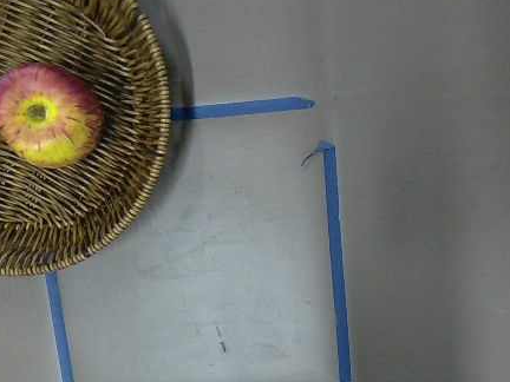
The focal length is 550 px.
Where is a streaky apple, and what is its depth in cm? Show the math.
Pixel: (46, 113)
Edge pixels: (6, 141), (88, 86)
Span in the image = √((88 - 6)² + (141 - 86)²) = 99 px
Actual span ≈ 6.5 cm
Depth = focal length · actual span / span in the image = 550 · 6.5 / 99 = 36.1 cm
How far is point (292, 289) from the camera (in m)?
0.458
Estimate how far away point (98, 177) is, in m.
0.437
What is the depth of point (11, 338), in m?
0.472
